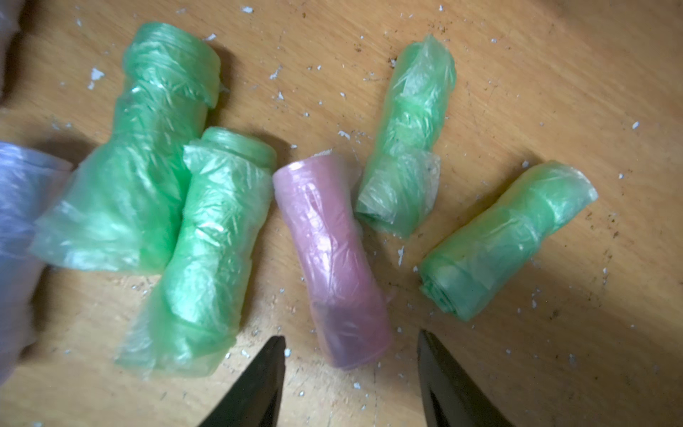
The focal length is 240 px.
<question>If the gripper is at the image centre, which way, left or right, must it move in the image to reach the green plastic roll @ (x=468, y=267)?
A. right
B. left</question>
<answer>A.</answer>
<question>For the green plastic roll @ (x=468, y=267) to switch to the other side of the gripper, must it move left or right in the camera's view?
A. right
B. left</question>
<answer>B.</answer>
